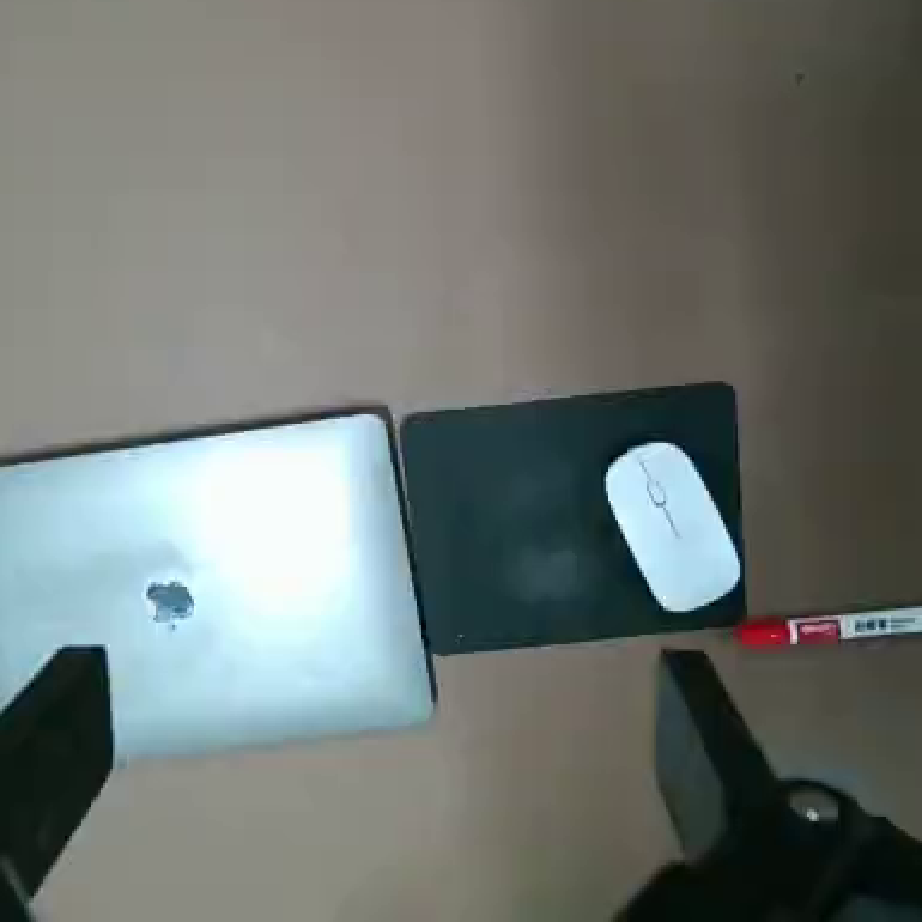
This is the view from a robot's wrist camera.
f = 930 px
Query: If a camera held a short fixed distance away must tile images to capture a whole object, which of the silver-grey laptop or the white rounded mouse would need fewer tiles?
Result: the white rounded mouse
Query: Answer false or true: the white rounded mouse would be the shorter one if set beside the silver-grey laptop.
Result: true
Query: Would panning the wrist camera slightly left bring the white rounded mouse nearer the image centre?
Result: no
Query: Suppose the lens faces north horizontally: is the white rounded mouse more to the east or west of the image centre?
Result: east
Query: If the camera were level and pointing due north, would the silver-grey laptop be toward the west or east?
Result: west
Query: If this photo were printed mirror-reversed across a two-page spread, which page would the silver-grey laptop be on, right or left?
Result: right
